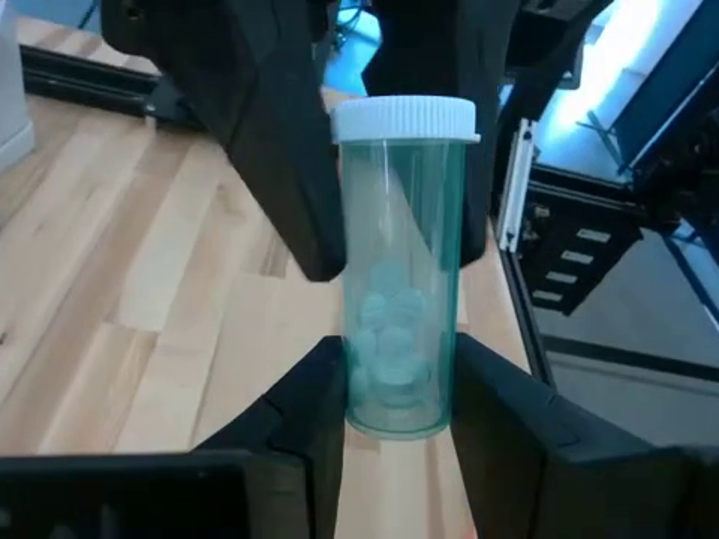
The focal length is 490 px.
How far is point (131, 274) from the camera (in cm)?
41.2
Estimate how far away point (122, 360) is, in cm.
35.6
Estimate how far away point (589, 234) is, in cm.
66.9
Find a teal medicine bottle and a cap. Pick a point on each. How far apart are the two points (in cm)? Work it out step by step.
Teal medicine bottle: at (396, 285), depth ≈ 8.9 cm
Cap: at (405, 123), depth ≈ 8.0 cm
Offset across the image ≈ 2.7 cm
Depth offset = 8.9 - 8.0 = 0.9 cm
Straight-line distance = sqrt(offset across the image^2 + depth offset^2) = sqrt(2.7^2 + 0.9^2) = 2.8 cm
